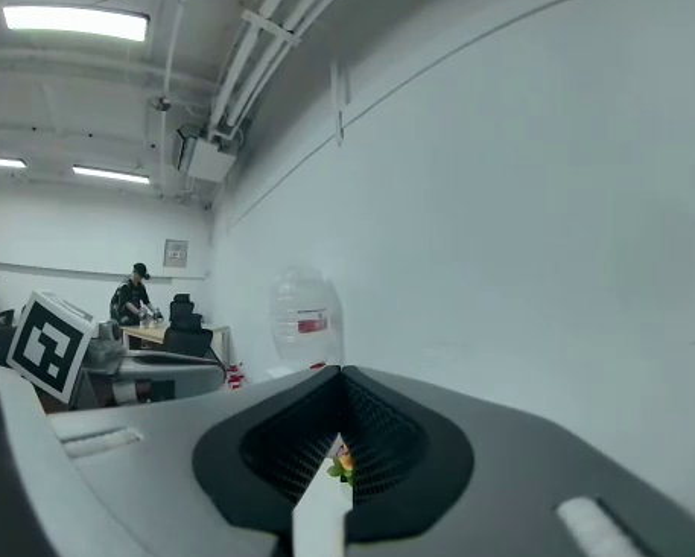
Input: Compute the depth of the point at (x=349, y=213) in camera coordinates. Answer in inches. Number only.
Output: 42.7
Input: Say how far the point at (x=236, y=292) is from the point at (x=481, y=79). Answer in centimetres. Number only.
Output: 287.4
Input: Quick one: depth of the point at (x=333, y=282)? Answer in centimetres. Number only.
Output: 117.1
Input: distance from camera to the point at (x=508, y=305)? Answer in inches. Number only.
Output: 22.5
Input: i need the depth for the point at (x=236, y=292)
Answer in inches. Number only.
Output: 103.1
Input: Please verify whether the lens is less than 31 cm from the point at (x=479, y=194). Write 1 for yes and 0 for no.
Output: 0
